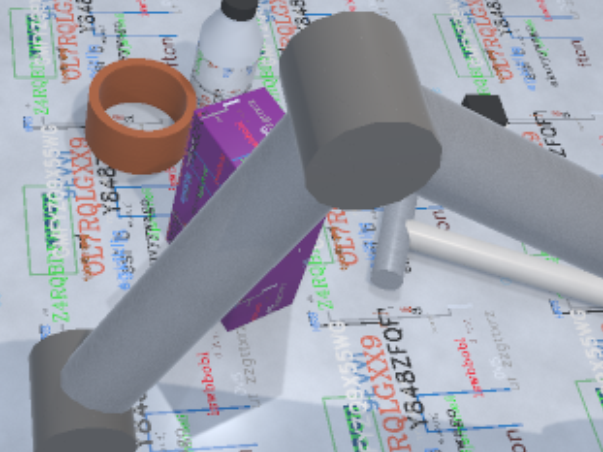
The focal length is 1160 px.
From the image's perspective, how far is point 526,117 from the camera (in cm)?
113.7

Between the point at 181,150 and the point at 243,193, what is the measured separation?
1.674 ft

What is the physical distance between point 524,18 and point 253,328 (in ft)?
1.664

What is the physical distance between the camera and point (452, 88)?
3.740 ft

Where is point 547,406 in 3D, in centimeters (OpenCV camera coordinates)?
(19.5, 14.3, 93.8)

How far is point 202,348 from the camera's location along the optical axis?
899 millimetres

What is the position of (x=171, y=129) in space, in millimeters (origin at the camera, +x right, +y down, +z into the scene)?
(-109, -81, 964)

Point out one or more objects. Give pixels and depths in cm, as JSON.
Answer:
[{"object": "bottle", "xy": [227, 47], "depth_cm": 95.9}, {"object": "hammer", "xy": [508, 266], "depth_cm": 99.0}]

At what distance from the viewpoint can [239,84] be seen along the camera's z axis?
3.255ft

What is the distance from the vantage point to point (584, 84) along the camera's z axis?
1.185 m

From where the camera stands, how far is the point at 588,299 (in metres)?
0.999

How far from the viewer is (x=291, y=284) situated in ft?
2.988

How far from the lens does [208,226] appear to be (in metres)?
0.511
